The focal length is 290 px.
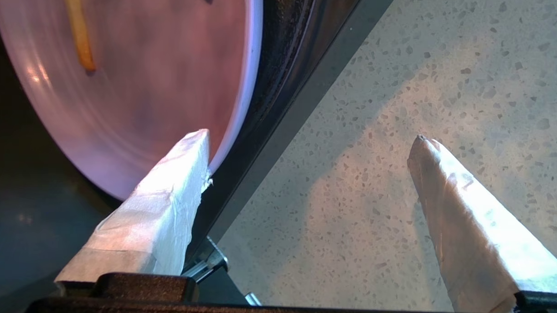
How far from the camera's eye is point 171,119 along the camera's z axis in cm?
18.0

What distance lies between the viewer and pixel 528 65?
4.70 inches

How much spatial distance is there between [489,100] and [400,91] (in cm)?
3.9

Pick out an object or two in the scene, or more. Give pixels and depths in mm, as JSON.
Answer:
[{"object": "orange fry", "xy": [81, 34], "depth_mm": 184}, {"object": "lavender plate", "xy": [140, 84], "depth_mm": 184}]

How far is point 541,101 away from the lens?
0.394ft

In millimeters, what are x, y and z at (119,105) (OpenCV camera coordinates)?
(-104, -33, 193)

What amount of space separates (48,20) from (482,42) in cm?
23.9

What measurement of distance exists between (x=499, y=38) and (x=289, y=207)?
0.482ft

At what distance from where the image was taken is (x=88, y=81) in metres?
0.193

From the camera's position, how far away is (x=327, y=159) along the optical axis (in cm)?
18.0

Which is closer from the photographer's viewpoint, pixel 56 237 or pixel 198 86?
pixel 198 86

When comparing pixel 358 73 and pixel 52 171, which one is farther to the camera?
pixel 52 171

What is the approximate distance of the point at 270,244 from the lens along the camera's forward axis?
0.224 m

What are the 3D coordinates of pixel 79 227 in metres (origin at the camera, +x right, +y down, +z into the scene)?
(-0.156, 0.055, 0.231)

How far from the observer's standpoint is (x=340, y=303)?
0.669 feet

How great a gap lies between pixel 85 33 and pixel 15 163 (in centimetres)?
13.4

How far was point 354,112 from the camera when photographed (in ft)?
0.535
